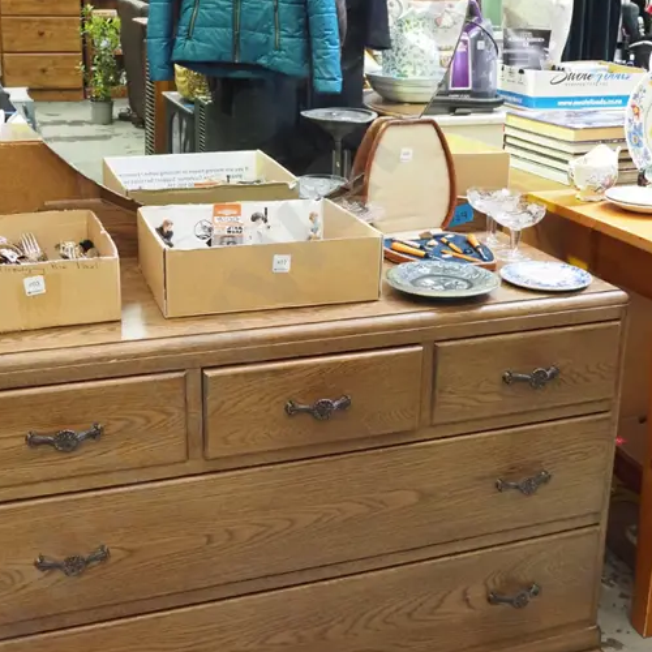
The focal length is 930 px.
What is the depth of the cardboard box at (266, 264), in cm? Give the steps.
Edge pixels: (139, 264), (383, 248)
Physical size ≈ 39.6 cm
Size in the image = √((383 - 139)² + (264 - 248)²) = 245 px
Depth = focal length · physical size / size in the image = 930 · 39.6 / 245 = 150.3 cm
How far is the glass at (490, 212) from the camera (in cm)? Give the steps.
Edge pixels: (504, 189), (504, 247)
Physical size ≈ 10.8 cm
Size in the image = 247 - 189 = 58 px
Depth = focal length · physical size / size in the image = 930 · 10.8 / 58 = 173.2 cm
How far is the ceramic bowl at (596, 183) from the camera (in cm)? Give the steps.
Edge pixels: (569, 179), (617, 179)
Physical size ≈ 9.9 cm
Size in the image = 617 - 569 = 48 px
Depth = focal length · physical size / size in the image = 930 · 9.9 / 48 = 191.8 cm
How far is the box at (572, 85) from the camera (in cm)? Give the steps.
Edge pixels: (499, 79), (642, 79)
Physical size ≈ 38.1 cm
Size in the image = 642 - 499 = 143 px
Depth = focal length · physical size / size in the image = 930 · 38.1 / 143 = 247.8 cm
